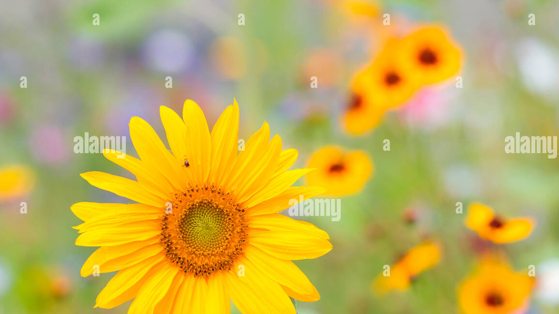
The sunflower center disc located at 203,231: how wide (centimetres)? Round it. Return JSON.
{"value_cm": 4}
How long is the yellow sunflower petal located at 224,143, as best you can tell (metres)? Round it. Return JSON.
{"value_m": 0.04}
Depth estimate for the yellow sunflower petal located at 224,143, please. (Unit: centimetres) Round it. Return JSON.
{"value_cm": 39}
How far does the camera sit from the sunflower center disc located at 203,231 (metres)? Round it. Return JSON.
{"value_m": 0.40}
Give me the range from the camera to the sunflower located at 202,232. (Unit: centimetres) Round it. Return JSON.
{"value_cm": 40}
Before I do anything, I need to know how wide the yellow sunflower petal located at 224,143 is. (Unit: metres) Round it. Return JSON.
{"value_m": 0.01}
